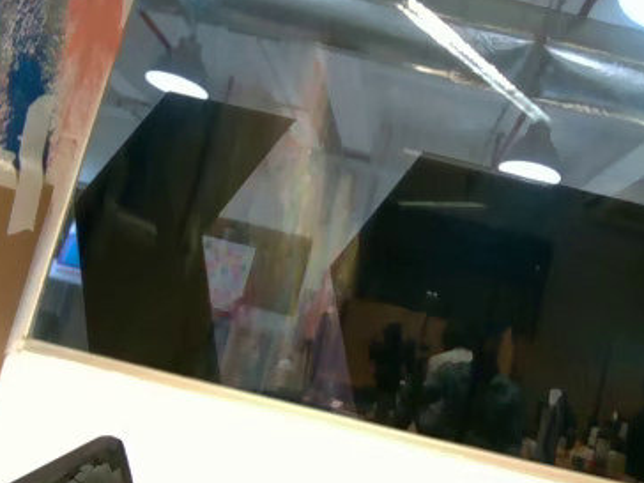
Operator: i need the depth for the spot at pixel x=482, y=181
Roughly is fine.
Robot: 89 cm
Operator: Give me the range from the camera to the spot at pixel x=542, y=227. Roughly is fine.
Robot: 87 cm
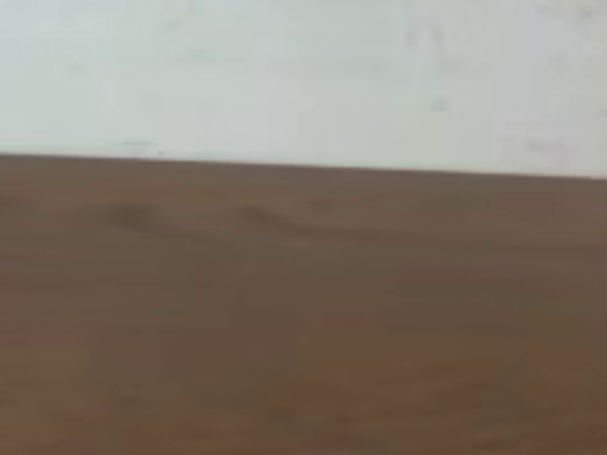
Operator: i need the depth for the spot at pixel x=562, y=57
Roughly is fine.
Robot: 65 cm
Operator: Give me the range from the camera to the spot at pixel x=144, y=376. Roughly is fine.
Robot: 41 cm
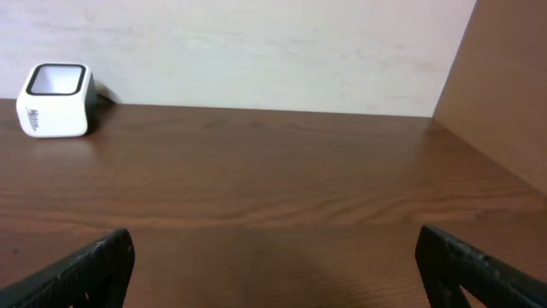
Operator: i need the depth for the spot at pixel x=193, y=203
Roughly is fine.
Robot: 34 cm
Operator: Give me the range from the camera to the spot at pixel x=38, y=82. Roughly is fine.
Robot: 44 cm
